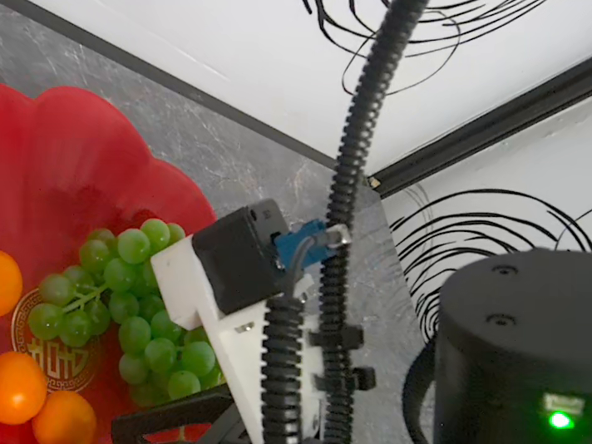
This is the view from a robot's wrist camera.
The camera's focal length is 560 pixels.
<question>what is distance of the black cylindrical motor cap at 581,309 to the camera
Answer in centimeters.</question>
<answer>About 15.7cm.</answer>
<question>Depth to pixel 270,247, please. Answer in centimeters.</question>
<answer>About 19.7cm.</answer>
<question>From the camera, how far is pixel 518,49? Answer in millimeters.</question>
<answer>About 719mm.</answer>
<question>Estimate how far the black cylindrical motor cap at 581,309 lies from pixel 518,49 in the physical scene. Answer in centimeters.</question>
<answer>About 61.4cm.</answer>
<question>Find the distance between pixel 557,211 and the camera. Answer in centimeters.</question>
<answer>About 78.7cm.</answer>
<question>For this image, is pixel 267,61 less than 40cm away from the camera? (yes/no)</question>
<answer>No.</answer>
